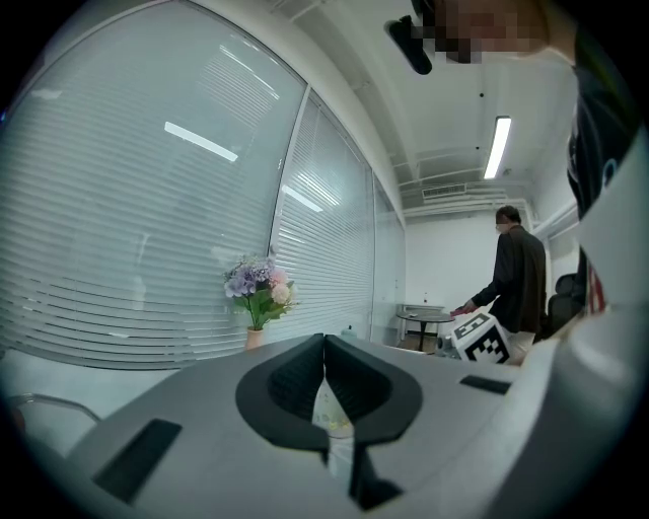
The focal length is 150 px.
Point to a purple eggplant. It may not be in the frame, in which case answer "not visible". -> not visible
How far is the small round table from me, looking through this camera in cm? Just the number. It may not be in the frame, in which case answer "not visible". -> 165
